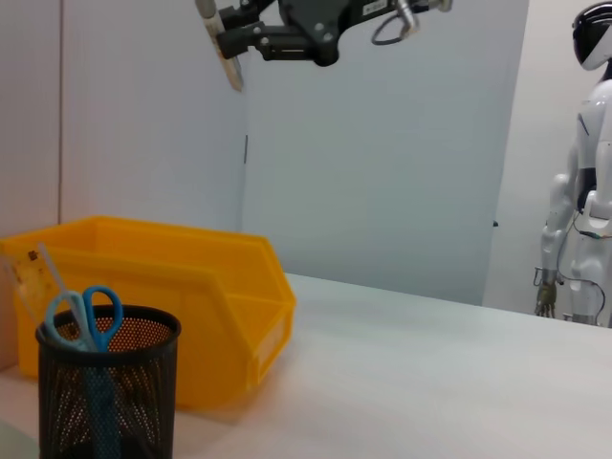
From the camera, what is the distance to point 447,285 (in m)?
0.914

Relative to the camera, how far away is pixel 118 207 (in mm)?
631

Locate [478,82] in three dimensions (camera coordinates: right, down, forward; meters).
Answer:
(0.261, -0.218, 0.855)

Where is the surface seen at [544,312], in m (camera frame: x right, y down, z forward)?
(0.961, 0.315, 2.305)

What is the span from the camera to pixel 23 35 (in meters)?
0.481

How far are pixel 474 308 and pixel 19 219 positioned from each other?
1.844 feet

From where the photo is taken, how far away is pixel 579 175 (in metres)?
1.938

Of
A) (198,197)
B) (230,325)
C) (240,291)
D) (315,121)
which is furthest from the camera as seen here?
(315,121)

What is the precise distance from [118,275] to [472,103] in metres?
0.613

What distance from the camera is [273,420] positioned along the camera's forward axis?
45.9 centimetres

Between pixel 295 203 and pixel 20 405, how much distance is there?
0.545 m

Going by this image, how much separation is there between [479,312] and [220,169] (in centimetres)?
41.0

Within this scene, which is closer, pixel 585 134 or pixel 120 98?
pixel 120 98

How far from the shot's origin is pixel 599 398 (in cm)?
54.7

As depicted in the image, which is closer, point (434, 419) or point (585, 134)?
point (434, 419)

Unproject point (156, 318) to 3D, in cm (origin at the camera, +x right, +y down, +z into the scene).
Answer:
(-9.4, 5.7, 38.4)

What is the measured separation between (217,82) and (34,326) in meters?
0.444

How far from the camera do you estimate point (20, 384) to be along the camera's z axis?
0.485 m

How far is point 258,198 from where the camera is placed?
930 mm

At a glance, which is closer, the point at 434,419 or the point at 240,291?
the point at 434,419

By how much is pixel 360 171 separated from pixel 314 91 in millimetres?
141

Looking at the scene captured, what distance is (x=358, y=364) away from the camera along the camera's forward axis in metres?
0.575

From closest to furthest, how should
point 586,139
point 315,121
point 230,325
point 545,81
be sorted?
point 230,325
point 315,121
point 586,139
point 545,81
